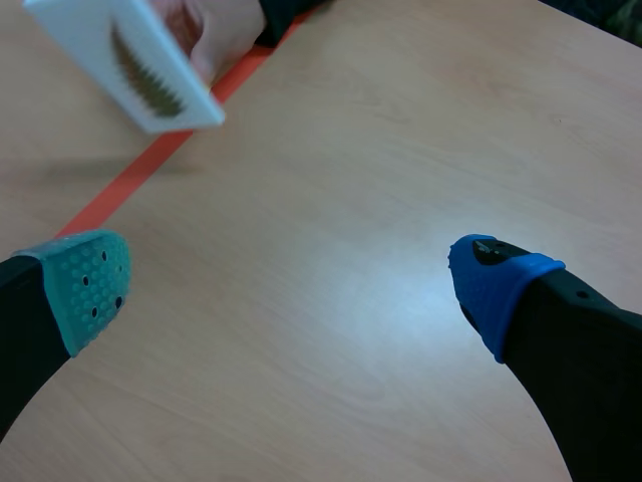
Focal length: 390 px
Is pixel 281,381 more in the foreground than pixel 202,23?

yes

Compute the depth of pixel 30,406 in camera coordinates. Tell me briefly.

About 9.6 inches from the camera.

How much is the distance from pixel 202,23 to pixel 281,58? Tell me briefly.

Just about 4.0 inches.

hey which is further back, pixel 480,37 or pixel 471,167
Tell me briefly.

Pixel 480,37 sits farther back.

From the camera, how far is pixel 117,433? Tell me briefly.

It's roughly 9.6 inches from the lens.

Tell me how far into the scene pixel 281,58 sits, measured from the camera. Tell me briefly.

Close to 15.5 inches.

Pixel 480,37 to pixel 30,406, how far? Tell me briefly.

Roughly 21.2 inches.

